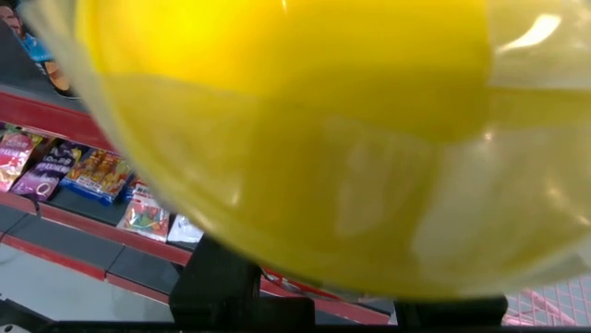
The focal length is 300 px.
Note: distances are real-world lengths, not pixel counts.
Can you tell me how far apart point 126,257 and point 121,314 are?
7.60 inches

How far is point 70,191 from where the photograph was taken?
762mm

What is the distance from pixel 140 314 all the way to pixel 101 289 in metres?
0.179

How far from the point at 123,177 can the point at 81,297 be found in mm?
633

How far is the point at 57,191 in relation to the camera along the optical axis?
0.764 meters

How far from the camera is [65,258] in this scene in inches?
42.95

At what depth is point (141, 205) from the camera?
2.344 ft

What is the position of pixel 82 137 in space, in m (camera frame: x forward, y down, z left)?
(0.354, -0.035, 0.246)

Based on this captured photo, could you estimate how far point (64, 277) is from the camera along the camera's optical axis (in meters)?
1.120

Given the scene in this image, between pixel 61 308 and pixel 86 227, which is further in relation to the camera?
pixel 61 308

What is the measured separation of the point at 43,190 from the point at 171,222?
34.9 cm

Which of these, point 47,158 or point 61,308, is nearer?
point 47,158

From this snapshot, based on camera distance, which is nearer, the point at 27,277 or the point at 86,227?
the point at 86,227

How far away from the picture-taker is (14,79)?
14.98 inches

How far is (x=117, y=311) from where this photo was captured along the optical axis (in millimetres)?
1050

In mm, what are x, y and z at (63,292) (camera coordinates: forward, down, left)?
(1093, 447, 824)

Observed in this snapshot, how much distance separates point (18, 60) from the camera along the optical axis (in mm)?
406

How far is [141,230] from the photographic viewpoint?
69.7 centimetres

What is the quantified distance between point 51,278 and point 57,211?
576mm

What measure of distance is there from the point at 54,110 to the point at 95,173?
469 mm

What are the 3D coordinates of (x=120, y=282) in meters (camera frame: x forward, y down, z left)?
(1.058, 0.399, 0.601)
